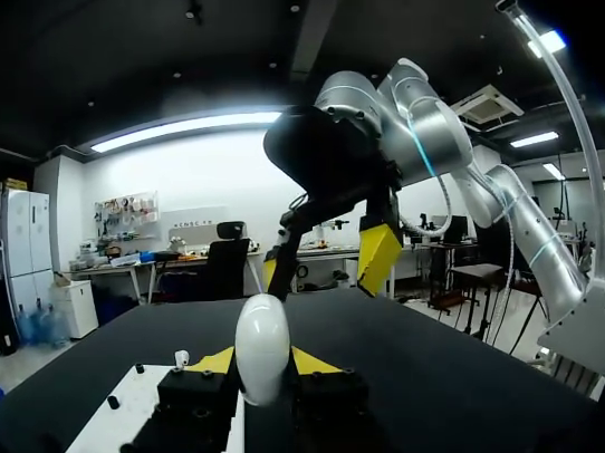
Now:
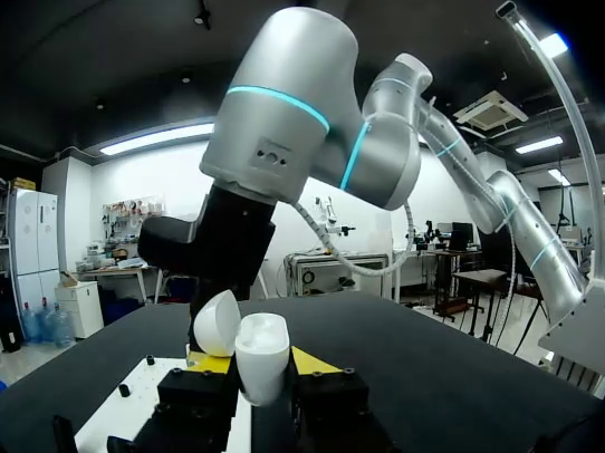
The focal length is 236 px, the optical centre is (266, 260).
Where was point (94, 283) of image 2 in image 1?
[87, 283]
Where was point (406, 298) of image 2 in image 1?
[401, 291]
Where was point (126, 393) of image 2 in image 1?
[115, 405]
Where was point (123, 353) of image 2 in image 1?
[116, 357]
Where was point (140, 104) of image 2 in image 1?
[131, 100]
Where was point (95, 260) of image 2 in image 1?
[88, 259]
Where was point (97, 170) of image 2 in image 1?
[89, 167]
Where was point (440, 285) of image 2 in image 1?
[434, 277]
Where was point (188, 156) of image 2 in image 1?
[180, 152]
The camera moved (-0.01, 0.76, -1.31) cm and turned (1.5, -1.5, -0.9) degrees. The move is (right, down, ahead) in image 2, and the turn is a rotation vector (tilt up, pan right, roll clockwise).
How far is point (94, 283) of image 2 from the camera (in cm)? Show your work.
Match in image 1: (87, 283)
Lens distortion: too large to triangulate
Depth by eye ≈ 225.3 cm
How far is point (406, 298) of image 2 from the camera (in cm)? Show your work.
Match in image 1: (401, 291)
Lens distortion: too large to triangulate
Depth by eye ≈ 304.8 cm
